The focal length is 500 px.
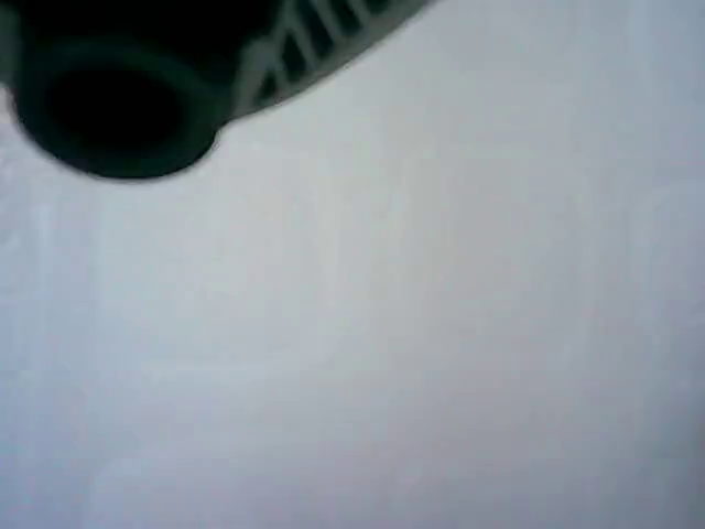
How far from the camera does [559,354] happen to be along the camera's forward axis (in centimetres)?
26.2

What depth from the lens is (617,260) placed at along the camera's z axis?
0.256m

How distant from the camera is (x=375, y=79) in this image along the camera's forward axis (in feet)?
0.856

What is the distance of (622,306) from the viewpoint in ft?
0.844

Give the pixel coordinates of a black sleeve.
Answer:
(110, 110)

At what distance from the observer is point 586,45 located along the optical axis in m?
0.249
